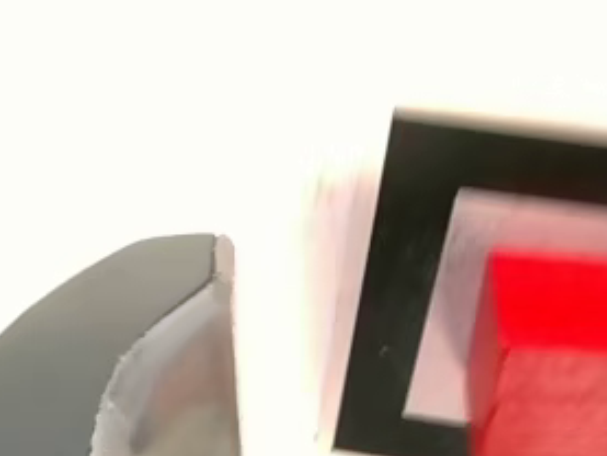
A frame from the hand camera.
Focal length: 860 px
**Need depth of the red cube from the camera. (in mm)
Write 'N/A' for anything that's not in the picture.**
The red cube sits about 183 millimetres away.

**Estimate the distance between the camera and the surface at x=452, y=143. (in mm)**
Estimated at 204 millimetres.

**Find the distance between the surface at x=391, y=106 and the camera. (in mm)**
The camera is 201 millimetres from the surface at x=391, y=106.

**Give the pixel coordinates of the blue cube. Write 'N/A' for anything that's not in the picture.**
N/A

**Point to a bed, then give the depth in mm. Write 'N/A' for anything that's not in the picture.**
N/A

